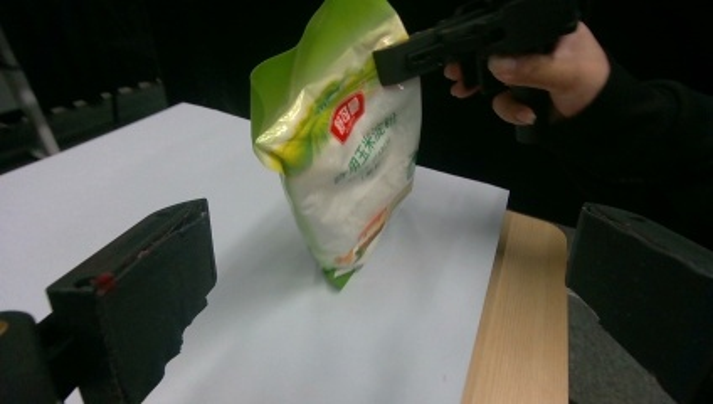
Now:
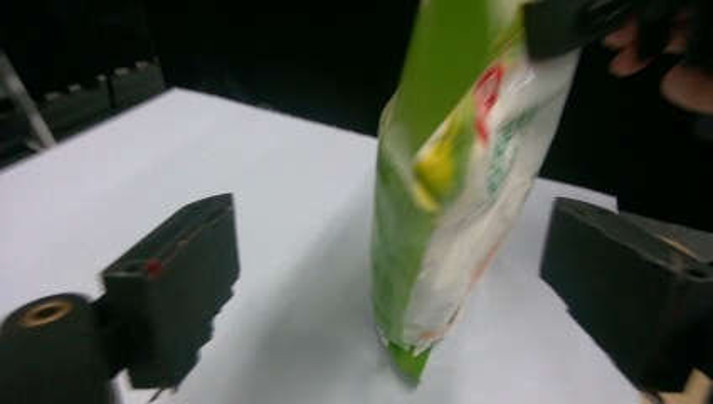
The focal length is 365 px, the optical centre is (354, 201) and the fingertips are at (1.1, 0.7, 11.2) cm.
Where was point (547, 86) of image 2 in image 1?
[397, 101]
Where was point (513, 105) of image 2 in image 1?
[377, 114]
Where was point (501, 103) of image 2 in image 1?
[368, 114]
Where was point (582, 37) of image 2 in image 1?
[411, 72]
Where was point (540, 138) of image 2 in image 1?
[410, 133]
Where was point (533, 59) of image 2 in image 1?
[384, 85]
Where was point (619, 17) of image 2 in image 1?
[432, 61]
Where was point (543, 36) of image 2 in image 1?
[387, 70]
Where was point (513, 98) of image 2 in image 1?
[376, 110]
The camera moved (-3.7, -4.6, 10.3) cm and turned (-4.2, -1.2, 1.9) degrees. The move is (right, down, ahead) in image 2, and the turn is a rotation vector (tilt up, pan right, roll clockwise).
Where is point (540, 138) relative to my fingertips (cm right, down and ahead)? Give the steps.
Match in image 1: (410, 133)
Lens distortion: small
Corrected for the turn = (410, 133) rotated by (4.2, 1.2, -1.9) degrees = (416, 103)
Shift in x = 416 - 540 = -124 px
Pixels from centre = 416 - 354 = 62 px
Depth = (focal length × move right - pixels from centre × move ahead) / shift = (365 × (-3.7) - 62 × 10.3) / (-124) = (-1350.5 - 638.6) / (-124) = -1989.1 / (-124) = 16.0 cm
Right of the camera = (x - centre x) × depth / focal length = (540 - 354) × 16.0 / 365 = 8.2 cm
Down from the camera = (y - centre y) × depth / focal length = (138 - 201) × 16.0 / 365 = -2.8 cm
From the fingertips = (right, down, depth) - fingertips = (8.2, -2.8, 16.0) - (1.1, 0.7, 11.2) = (7.1, -3.5, 4.8) cm
Would the fingertips close on that exact spot? no
